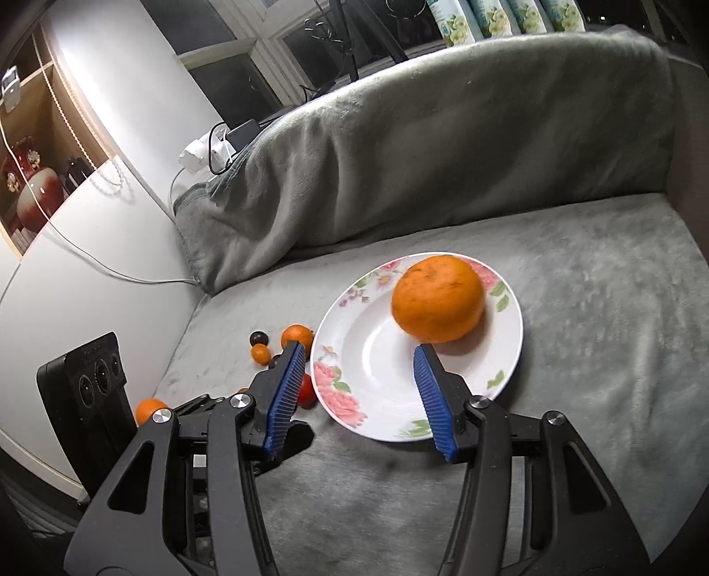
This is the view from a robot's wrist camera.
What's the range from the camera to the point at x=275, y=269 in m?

0.447

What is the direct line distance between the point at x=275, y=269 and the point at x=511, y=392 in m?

0.391

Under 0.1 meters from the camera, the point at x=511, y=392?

No

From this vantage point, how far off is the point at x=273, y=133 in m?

0.295

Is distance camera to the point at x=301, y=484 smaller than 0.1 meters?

No

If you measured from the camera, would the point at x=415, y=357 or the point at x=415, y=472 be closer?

point at x=415, y=357

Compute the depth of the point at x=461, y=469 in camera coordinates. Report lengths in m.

0.142

